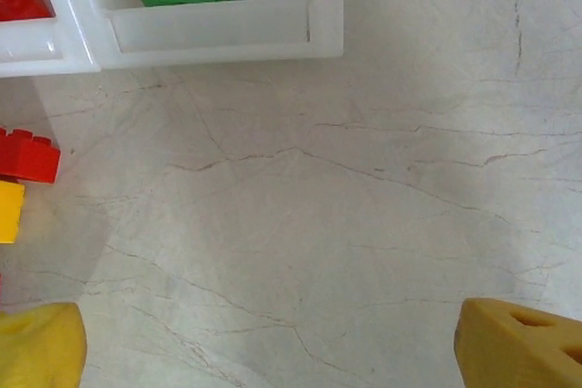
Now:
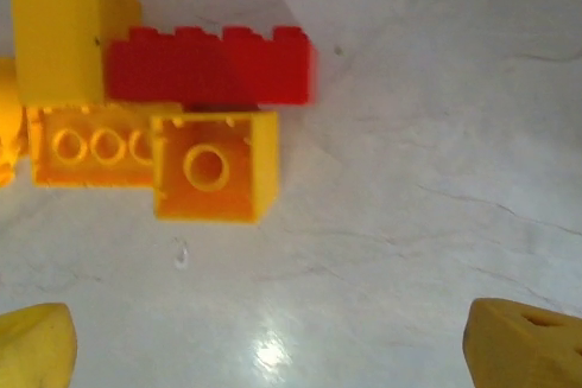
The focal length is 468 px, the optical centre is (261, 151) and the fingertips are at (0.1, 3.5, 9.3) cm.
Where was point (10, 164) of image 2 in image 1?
out of view
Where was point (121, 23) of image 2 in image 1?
out of view
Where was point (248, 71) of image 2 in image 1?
out of view
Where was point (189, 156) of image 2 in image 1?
out of view
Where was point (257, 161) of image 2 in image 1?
out of view
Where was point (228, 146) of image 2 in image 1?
out of view
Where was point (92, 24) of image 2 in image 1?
out of view
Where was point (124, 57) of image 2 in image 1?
out of view
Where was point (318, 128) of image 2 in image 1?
[53, 200]
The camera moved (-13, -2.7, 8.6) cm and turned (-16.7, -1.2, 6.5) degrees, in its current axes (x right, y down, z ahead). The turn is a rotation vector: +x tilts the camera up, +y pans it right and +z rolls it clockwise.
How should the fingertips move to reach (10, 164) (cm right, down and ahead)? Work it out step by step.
In image 1: out of view, so can't triangulate
Estimated depth ≈ 18.8 cm
Right of the camera = (x − centre x) × depth / focal length = (10 − 261) × 18.8 / 468 = -10.1 cm
Down from the camera = (y − centre y) × depth / focal length = (164 − 151) × 18.8 / 468 = 0.5 cm
From the fingertips = (right, down, depth) − fingertips = (-10.1, 0.5, 18.8) − (0.1, 3.5, 9.3) = (-10.2, -3.0, 9.5) cm
Would closing now pinch that exact spot? no
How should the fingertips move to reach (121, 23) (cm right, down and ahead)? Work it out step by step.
In image 1: out of view, so can't triangulate
Estimated depth ≈ 16.1 cm
Right of the camera = (x − centre x) × depth / focal length = (121 − 261) × 16.1 / 468 = -4.8 cm
Down from the camera = (y − centre y) × depth / focal length = (23 − 151) × 16.1 / 468 = -4.4 cm
From the fingertips = (right, down, depth) − fingertips = (-4.8, -4.4, 16.1) − (0.1, 3.5, 9.3) = (-4.9, -7.9, 6.8) cm
Would closing now pinch that exact spot? no
